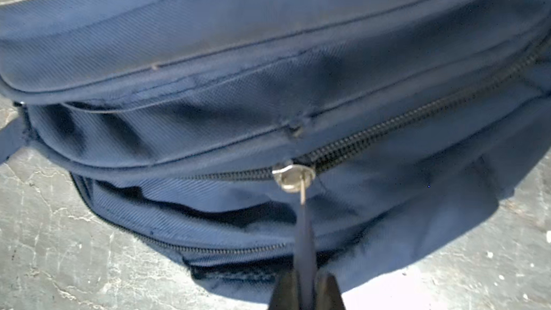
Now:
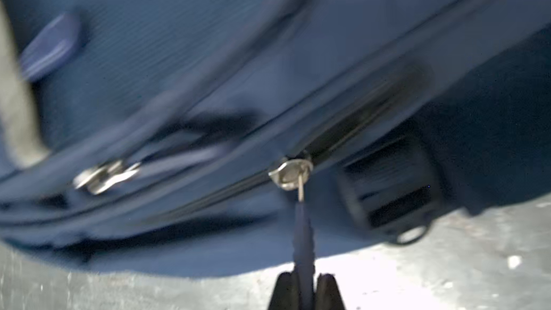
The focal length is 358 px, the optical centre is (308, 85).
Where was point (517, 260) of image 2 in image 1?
out of view
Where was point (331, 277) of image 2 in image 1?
on the gripper
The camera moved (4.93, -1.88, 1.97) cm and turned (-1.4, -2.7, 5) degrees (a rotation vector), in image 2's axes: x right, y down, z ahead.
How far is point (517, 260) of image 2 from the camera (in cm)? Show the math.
Match in image 1: out of view, so can't triangulate
Depth ≈ 16.9 cm
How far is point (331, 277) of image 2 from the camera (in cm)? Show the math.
Match in image 1: it moves with the camera, so can't triangulate
Depth ≈ 8.8 cm
